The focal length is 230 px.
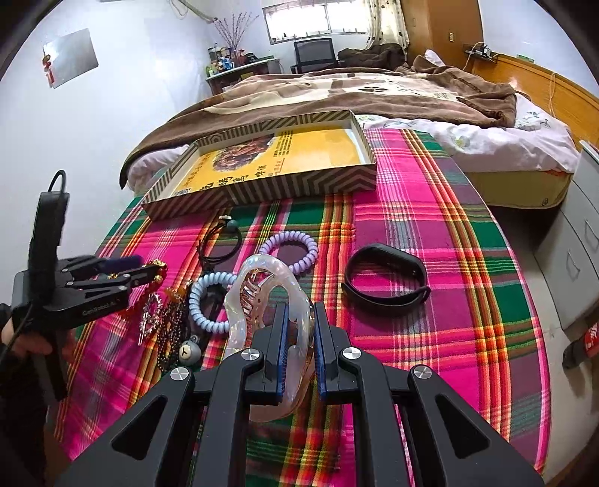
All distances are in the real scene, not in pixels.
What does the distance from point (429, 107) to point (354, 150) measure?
612 mm

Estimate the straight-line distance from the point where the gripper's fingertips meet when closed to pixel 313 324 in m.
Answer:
0.018

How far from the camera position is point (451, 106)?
23.99 inches

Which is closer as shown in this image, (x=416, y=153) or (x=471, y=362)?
(x=471, y=362)

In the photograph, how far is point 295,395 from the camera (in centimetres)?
10.1

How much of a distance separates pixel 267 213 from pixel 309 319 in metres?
0.165

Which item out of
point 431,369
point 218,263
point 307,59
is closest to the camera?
point 431,369

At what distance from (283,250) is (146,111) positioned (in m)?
1.873

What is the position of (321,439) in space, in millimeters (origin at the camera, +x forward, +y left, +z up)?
(104, -14, -114)

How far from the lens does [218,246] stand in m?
0.235

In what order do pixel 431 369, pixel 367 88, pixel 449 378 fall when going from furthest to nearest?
pixel 367 88 > pixel 449 378 > pixel 431 369

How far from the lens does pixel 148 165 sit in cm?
64.1

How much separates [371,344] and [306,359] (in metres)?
0.058

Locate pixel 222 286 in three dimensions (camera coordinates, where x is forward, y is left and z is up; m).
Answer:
(0.196, 0.067, -0.031)

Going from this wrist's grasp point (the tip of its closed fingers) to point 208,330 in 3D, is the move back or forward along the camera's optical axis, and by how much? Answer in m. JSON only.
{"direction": "forward", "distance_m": 0.034}

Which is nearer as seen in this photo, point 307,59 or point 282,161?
point 282,161

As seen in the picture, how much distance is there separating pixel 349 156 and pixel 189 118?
779mm

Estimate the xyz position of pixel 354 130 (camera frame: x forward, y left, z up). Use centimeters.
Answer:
(35.2, -9.9, 21.0)

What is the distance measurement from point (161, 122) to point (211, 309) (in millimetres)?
1955

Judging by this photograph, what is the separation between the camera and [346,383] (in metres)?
0.067

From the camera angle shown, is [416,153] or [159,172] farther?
[159,172]

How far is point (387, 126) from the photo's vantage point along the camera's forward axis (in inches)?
19.60

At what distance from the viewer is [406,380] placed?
0.216 ft

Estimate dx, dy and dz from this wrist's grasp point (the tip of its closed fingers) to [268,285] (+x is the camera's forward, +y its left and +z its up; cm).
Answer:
(0.2, 1.8, 1.7)

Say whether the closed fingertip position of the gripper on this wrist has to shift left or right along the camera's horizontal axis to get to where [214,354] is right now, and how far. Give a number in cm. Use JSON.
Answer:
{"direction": "left", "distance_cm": 6.5}

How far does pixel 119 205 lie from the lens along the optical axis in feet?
3.797

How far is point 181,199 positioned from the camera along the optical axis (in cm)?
26.7
